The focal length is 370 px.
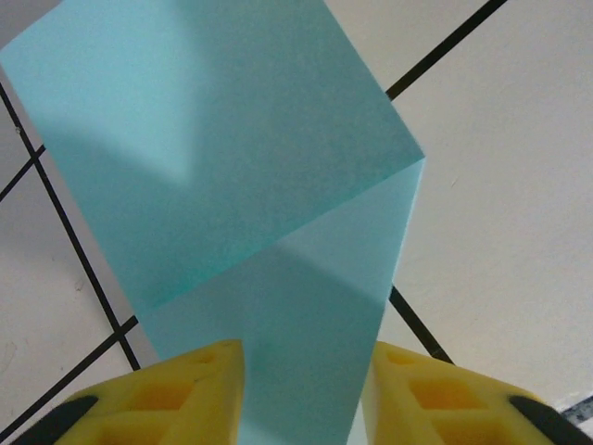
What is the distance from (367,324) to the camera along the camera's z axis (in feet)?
0.331

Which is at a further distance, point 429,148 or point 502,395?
point 429,148

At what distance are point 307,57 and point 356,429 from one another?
0.370 ft

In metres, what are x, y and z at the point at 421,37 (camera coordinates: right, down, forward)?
(0.040, -0.059, 0.115)

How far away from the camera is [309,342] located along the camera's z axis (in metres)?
0.102

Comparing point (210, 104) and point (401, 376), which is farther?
point (210, 104)

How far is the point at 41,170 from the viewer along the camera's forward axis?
17.6 centimetres

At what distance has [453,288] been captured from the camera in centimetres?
10.5

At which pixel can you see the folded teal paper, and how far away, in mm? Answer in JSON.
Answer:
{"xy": [232, 184], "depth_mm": 106}

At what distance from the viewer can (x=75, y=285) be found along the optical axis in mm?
161

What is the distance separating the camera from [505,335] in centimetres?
10.0

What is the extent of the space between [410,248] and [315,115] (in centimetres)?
4.9

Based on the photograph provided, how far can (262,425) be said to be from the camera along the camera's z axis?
4.13 inches

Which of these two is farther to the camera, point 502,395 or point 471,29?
point 471,29

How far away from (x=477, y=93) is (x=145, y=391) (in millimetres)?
116

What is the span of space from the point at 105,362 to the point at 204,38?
0.432ft

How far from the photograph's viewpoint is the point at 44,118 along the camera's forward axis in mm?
114

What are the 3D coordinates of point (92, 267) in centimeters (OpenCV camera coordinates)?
(-8.8, 1.9, 15.8)
